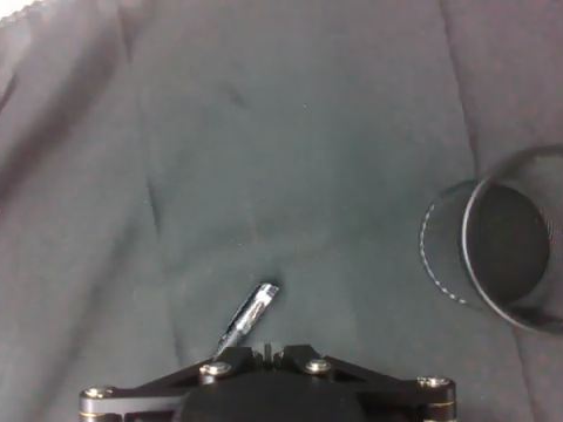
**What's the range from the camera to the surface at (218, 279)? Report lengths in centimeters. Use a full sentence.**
The camera sees the surface at (218, 279) at a depth of 34.7 cm.

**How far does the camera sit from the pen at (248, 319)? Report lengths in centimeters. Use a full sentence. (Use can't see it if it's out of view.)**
From the viewpoint of this photo, the pen at (248, 319) is 34.1 cm away.

